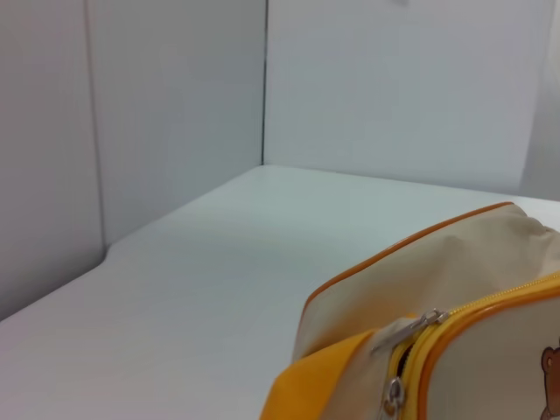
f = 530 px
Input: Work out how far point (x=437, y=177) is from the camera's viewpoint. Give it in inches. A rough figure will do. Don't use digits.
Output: thirty-two inches
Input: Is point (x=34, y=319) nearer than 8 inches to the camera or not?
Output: nope
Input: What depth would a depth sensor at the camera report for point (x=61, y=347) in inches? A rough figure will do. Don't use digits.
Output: fifteen inches
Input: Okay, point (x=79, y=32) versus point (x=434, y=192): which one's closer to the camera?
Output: point (x=79, y=32)
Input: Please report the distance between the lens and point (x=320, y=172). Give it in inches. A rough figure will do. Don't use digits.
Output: thirty-three inches
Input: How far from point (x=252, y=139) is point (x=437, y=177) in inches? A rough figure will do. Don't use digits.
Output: eleven inches
